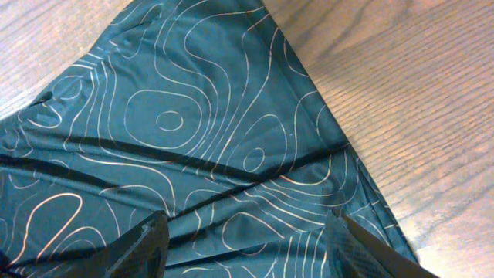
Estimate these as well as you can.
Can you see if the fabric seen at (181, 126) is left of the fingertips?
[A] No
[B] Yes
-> [B] Yes
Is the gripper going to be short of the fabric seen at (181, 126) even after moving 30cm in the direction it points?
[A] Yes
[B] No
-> [B] No
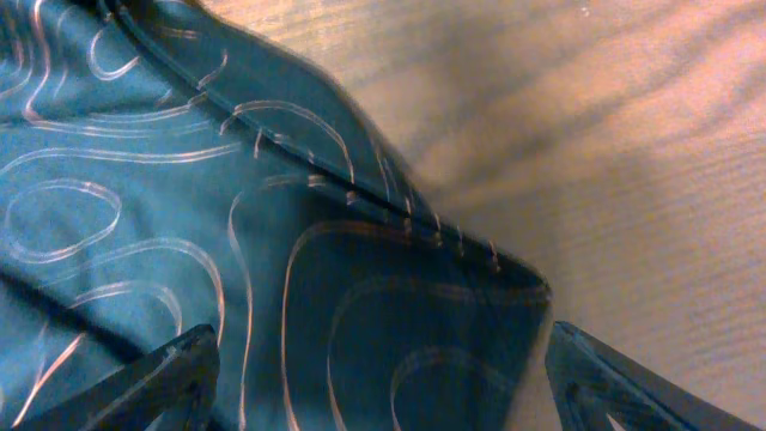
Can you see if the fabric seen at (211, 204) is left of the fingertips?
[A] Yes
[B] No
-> [A] Yes
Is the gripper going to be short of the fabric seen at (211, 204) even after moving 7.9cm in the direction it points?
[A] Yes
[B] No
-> [B] No
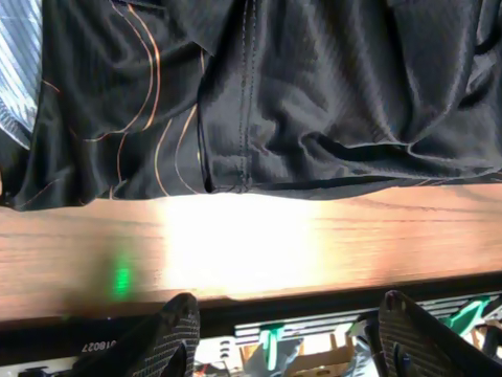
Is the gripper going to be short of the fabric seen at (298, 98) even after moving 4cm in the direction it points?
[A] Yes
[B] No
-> [A] Yes
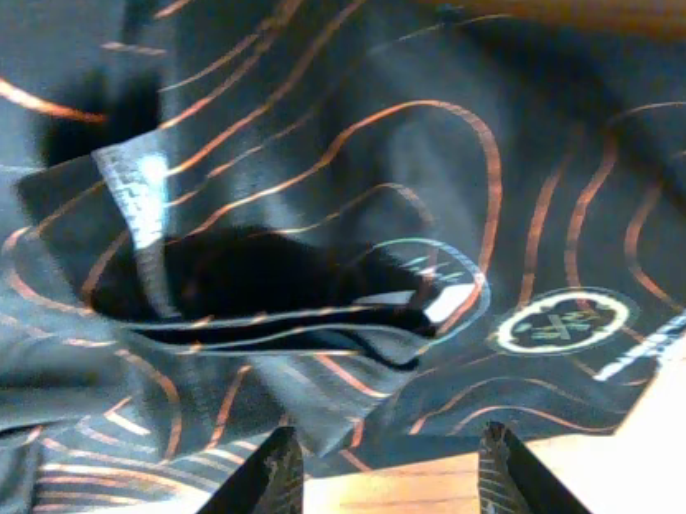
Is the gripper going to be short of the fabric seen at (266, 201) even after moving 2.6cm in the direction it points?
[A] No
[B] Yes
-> [B] Yes
